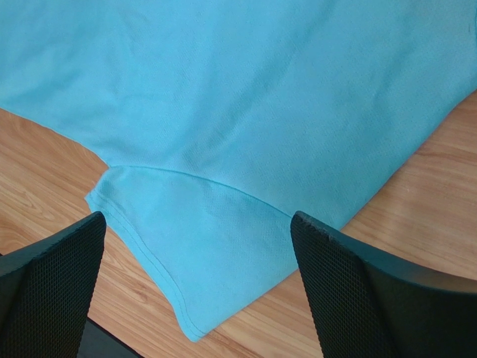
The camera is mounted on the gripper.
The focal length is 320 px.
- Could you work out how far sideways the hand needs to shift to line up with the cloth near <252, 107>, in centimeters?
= right 3.7
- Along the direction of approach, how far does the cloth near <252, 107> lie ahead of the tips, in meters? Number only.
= 0.102
